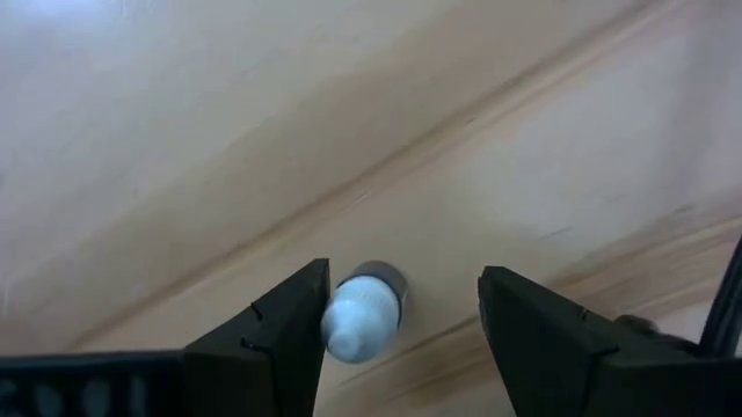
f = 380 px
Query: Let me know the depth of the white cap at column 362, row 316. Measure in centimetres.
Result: 8.2 cm
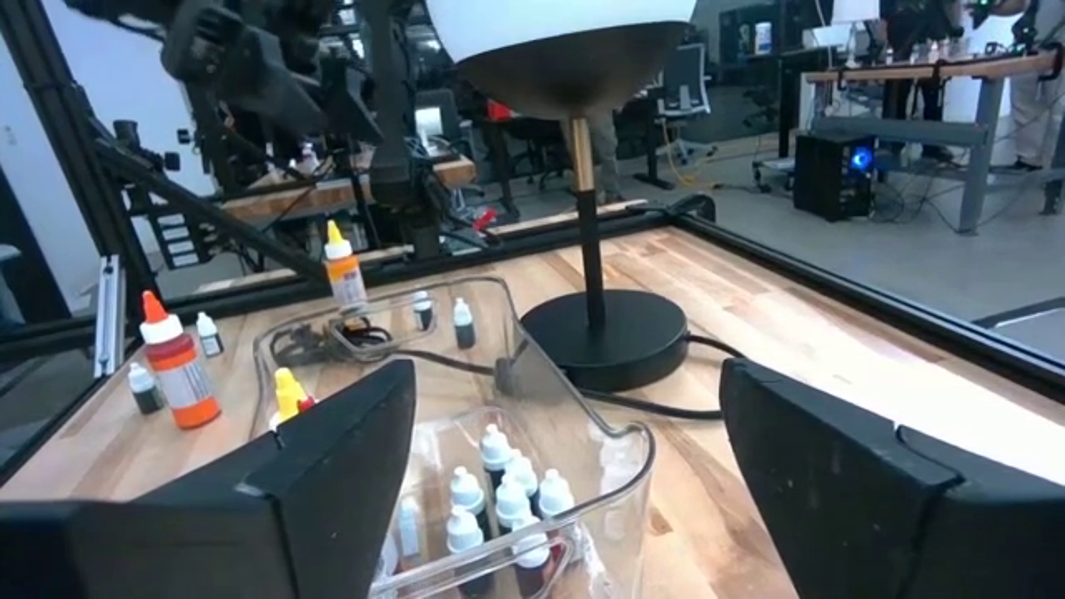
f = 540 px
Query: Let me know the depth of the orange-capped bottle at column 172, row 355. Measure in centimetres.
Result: 43.7 cm
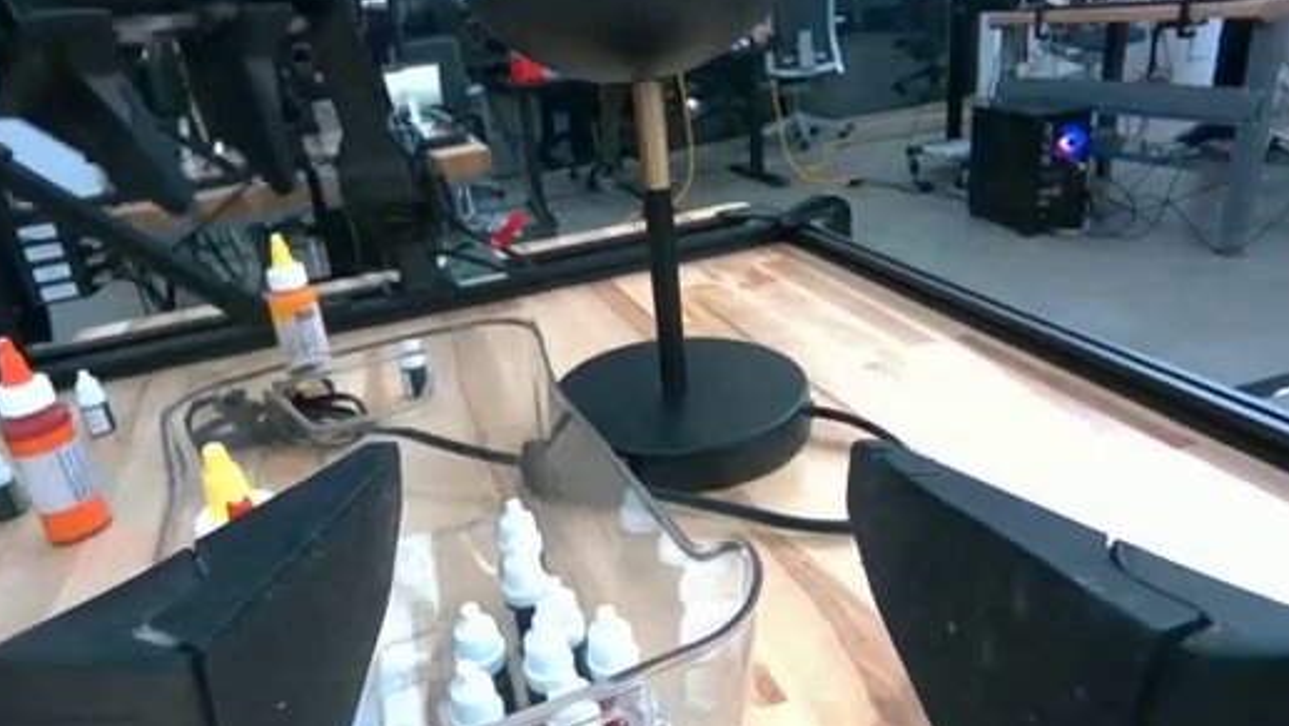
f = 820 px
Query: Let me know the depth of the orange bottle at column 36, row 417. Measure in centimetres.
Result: 43.8 cm
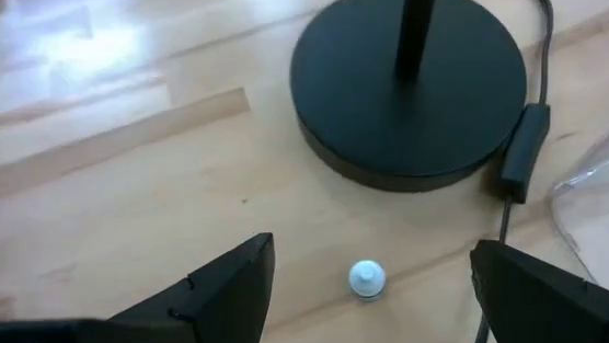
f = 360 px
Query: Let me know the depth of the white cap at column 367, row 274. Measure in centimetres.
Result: 18.3 cm
